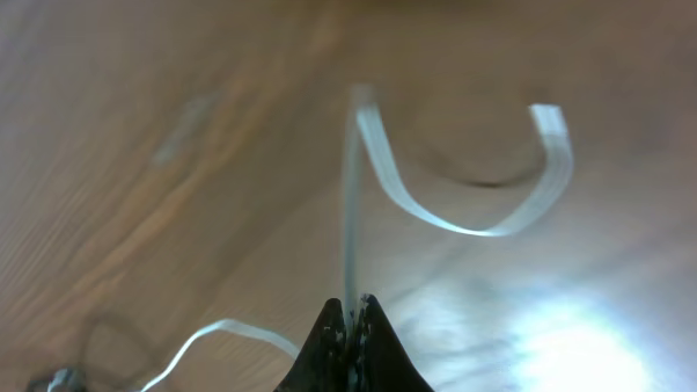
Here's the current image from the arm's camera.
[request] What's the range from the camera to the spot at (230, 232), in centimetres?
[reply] 30.3
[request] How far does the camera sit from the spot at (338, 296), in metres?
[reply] 0.285
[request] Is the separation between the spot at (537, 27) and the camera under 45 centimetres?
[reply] Yep
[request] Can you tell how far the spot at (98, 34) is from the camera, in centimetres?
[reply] 30.6
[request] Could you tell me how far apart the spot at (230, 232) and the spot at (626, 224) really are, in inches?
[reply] 10.7
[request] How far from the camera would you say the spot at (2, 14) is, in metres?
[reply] 0.333
